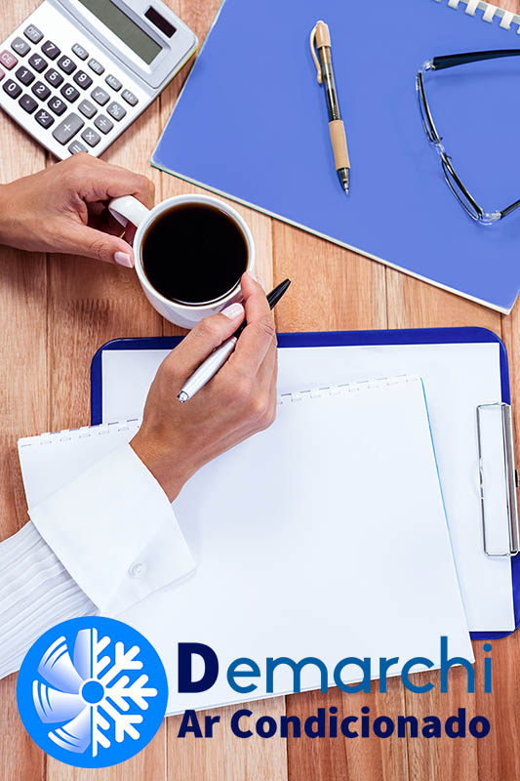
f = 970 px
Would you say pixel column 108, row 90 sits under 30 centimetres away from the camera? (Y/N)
N
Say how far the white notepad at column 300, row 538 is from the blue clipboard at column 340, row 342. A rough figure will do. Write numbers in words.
Fifteen centimetres
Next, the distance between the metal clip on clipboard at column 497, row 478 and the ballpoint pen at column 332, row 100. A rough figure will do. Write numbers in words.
Thirty-one centimetres
